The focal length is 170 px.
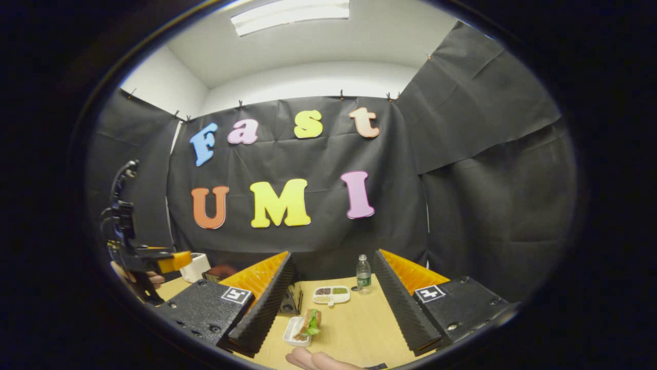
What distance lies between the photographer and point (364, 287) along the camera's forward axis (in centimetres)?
57.2

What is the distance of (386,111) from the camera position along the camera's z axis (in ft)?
3.606

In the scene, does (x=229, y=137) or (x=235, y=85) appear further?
(x=235, y=85)

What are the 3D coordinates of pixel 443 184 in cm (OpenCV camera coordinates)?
(62.9, -2.4, 75.3)

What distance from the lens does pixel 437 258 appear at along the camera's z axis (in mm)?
768

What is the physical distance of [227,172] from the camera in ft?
2.969

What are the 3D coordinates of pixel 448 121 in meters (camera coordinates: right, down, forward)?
(0.625, -0.403, 0.625)

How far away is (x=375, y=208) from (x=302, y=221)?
1.472ft

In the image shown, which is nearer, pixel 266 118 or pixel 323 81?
pixel 266 118

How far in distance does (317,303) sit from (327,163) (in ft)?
2.853

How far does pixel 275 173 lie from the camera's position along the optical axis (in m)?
0.984

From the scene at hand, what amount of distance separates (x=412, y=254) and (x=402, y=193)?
1.523 ft

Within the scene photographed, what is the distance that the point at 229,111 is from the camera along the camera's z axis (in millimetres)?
947

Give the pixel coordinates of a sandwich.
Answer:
[311,322]

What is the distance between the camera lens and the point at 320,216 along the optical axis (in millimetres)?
938

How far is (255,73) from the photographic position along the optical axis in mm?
1415

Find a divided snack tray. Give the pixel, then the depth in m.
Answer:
[331, 294], 0.584 m

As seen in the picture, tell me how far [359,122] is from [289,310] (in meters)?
1.279

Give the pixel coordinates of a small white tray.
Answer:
(293, 332)

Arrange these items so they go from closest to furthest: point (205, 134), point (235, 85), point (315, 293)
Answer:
point (315, 293)
point (205, 134)
point (235, 85)
